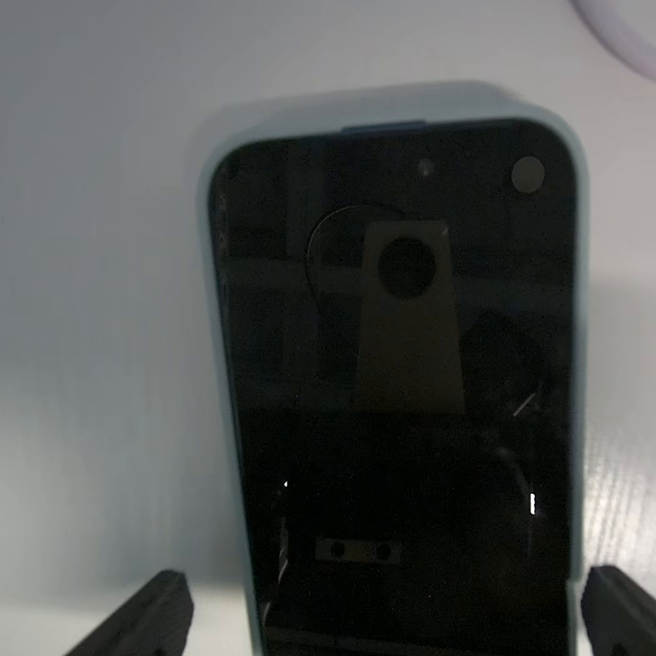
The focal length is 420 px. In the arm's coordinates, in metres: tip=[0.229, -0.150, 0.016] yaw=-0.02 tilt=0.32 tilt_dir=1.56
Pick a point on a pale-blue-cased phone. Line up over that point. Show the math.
Pale-blue-cased phone: pixel (398, 455)
Going straight down, the gripper lands at: (390, 563)
Gap right in the image ~ 0.002 m
Gap up in the image ~ 0.025 m
Image right, in the arm's axes = (cos(yaw), sin(yaw)) = (cos(-0.02), sin(-0.02)) = (1.000, -0.020)
Image up, in the arm's axes = (-sin(yaw), cos(yaw)) = (0.020, 1.000)
Move = gap right * image right + gap up * image up = 0.002 * (1.000, -0.020) + 0.025 * (0.020, 1.000) = (0.003, 0.025) m
Goal = tip + move = (0.229, -0.150) + (0.003, 0.025) = (0.232, -0.125) m
Distance to move = sqrt(0.003**2 + 0.025**2) = 0.025 m
Lined up before moving (within 0.02 m)? 0.025 >= 0.02, so no
